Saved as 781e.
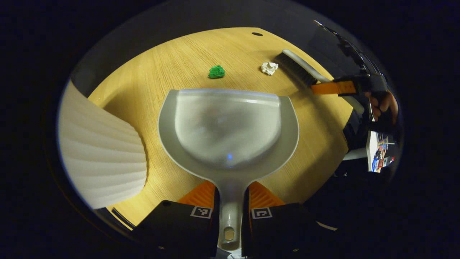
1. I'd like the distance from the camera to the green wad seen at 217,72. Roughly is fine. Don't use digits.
eight inches
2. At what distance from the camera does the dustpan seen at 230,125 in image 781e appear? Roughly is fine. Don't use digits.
six inches
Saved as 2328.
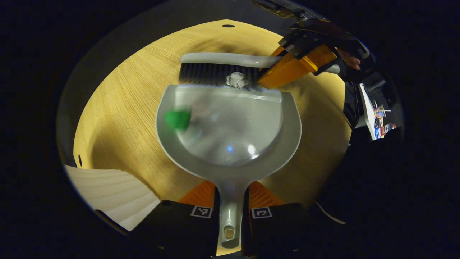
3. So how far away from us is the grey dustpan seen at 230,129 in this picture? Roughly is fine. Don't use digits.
six inches
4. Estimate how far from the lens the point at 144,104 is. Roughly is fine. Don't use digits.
six inches
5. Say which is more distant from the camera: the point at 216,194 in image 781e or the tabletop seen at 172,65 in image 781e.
the tabletop seen at 172,65 in image 781e
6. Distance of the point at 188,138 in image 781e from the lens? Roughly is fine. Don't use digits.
six inches
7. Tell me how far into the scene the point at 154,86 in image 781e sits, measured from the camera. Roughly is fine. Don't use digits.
eight inches
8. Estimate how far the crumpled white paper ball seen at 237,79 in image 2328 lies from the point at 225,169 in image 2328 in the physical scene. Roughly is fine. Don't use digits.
six inches
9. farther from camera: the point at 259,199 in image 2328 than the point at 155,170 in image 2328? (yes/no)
no
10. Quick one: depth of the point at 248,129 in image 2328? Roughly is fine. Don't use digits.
seven inches
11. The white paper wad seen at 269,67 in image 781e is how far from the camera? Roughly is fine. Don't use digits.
eight inches
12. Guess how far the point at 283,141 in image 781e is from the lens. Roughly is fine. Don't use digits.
six inches
